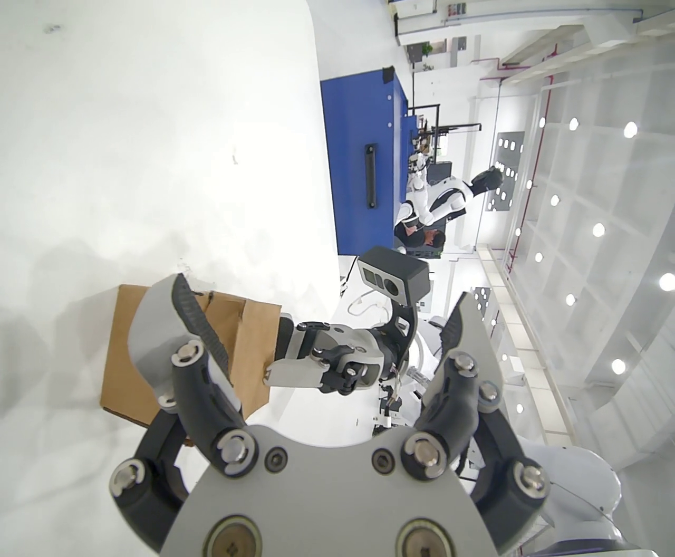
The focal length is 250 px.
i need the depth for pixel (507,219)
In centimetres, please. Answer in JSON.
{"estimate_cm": 649.8}

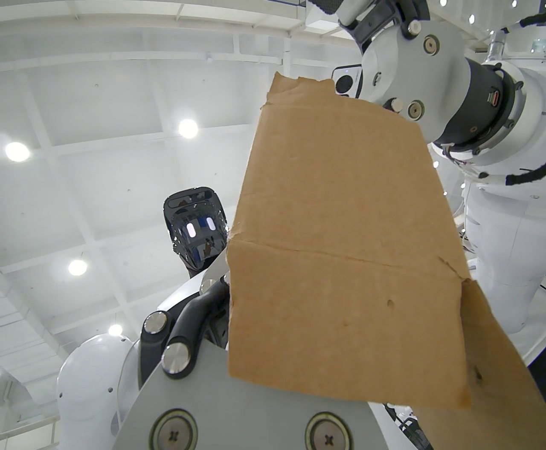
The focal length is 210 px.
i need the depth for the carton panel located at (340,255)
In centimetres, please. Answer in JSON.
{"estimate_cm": 6.7}

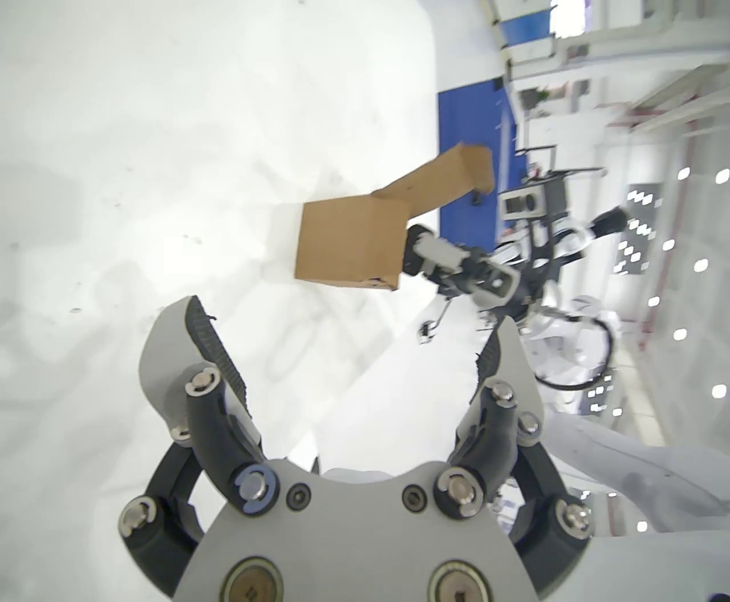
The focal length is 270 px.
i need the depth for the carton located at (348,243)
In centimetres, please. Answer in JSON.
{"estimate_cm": 25.2}

